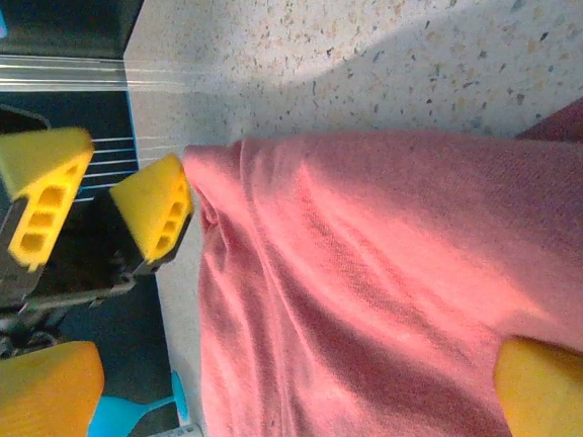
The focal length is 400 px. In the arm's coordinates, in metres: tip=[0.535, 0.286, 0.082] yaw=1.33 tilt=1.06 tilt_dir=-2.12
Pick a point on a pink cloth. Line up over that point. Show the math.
Pink cloth: at (370, 291)
Where the gripper would land: (422, 319)
Offset right in the image ≈ -0.017 m
Offset up in the image ≈ 0.003 m
Image right, in the arm's axes = (cos(yaw), sin(yaw)) = (cos(1.33), sin(1.33)) = (0.238, 0.971)
Image up, in the arm's axes = (-sin(yaw), cos(yaw)) = (-0.971, 0.238)
Move = offset right × image right + offset up × image up = -0.017 × (0.238, 0.971) + 0.003 × (-0.971, 0.238) = (-0.007, -0.016) m
Target = tip + move = (0.535, 0.286) + (-0.007, -0.016) = (0.528, 0.270) m
Length of the move = √((-0.007)² + (-0.016)²) = 0.017 m
Lined up already (within 0.02 m)? 0.017 < 0.02, so yes
